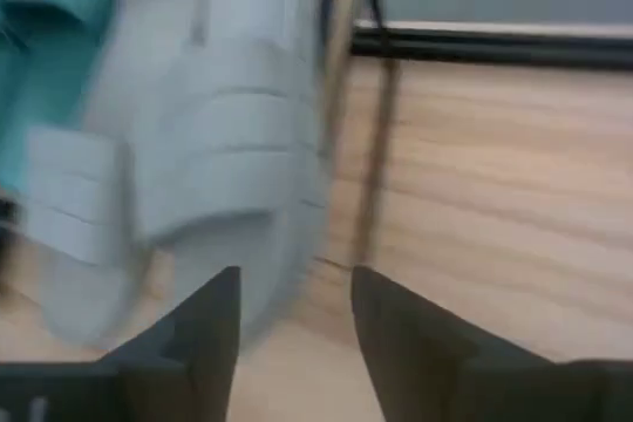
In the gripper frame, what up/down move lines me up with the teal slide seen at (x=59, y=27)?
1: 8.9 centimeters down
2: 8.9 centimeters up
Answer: 2: 8.9 centimeters up
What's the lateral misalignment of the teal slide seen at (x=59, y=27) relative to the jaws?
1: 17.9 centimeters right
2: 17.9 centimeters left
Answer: 2: 17.9 centimeters left
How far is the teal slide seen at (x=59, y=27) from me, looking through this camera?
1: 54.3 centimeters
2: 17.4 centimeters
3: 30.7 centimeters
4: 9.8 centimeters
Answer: 3: 30.7 centimeters
